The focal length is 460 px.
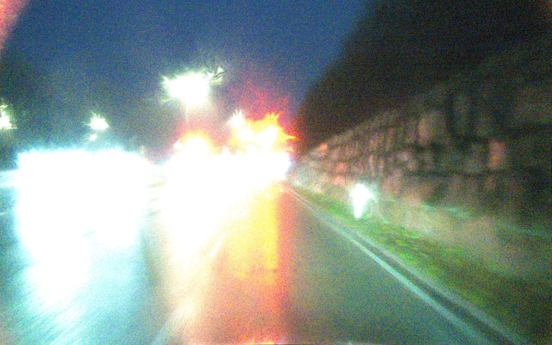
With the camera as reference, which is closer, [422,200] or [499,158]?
[499,158]

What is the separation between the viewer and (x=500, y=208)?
272 inches

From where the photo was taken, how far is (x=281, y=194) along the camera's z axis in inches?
2725

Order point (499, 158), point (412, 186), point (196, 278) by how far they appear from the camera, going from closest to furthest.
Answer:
1. point (196, 278)
2. point (499, 158)
3. point (412, 186)

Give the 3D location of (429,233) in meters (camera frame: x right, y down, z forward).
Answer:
(3.02, 1.24, 9.40)

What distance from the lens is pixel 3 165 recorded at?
37861 mm

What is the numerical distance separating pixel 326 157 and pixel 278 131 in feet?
143

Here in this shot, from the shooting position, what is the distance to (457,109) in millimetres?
8942

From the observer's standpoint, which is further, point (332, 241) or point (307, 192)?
point (307, 192)

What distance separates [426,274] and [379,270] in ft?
2.80

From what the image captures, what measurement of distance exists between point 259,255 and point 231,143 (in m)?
70.6

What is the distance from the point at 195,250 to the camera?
8.89m

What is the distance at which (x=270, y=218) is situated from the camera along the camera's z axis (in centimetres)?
1504

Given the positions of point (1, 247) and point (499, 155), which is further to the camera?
point (1, 247)

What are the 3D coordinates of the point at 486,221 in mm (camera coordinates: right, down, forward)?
(3177, 769, 7178)

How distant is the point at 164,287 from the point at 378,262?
12.3 ft

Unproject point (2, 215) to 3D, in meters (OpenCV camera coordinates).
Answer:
(-8.35, 1.31, 13.96)

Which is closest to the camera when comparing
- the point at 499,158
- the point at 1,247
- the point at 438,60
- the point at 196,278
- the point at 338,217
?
the point at 196,278

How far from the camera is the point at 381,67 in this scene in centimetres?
2925

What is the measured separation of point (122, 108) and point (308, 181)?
1714 inches

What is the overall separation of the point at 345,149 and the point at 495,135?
1273cm

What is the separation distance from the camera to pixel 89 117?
27414mm

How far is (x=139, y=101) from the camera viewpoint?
28342mm
